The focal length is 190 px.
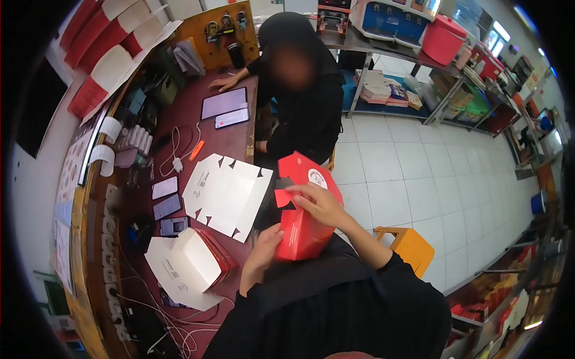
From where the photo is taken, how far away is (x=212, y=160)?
28.25 inches

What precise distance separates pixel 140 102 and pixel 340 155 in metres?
1.55

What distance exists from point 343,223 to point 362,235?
0.167 ft

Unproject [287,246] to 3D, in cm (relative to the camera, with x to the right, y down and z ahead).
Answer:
(-1.4, 12.9, 36.8)

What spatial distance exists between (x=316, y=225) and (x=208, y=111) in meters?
0.79

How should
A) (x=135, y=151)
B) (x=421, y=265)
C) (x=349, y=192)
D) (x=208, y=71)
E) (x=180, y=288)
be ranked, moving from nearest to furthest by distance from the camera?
(x=180, y=288)
(x=135, y=151)
(x=421, y=265)
(x=208, y=71)
(x=349, y=192)

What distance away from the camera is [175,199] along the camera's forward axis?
66.9 centimetres

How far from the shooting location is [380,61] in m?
2.00

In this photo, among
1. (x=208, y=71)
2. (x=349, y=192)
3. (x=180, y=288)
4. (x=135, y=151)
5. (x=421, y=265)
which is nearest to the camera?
(x=180, y=288)

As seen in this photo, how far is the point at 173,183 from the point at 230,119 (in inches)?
15.36

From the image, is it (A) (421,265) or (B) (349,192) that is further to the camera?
(B) (349,192)

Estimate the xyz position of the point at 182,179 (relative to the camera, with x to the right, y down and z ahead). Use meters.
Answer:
(-0.486, -0.024, 0.698)

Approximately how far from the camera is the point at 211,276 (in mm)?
453

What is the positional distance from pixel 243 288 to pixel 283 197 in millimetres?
227

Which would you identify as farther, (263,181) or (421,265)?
(421,265)

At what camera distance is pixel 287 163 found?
0.44 m

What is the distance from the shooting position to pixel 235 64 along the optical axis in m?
0.85

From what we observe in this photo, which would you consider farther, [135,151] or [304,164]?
[135,151]

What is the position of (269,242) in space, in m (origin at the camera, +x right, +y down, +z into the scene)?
(-0.051, 0.120, 0.371)

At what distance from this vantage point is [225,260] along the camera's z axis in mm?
510

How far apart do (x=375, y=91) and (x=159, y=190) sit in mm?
1753

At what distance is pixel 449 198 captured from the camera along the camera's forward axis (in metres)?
1.36

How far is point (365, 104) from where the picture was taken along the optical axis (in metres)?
1.60
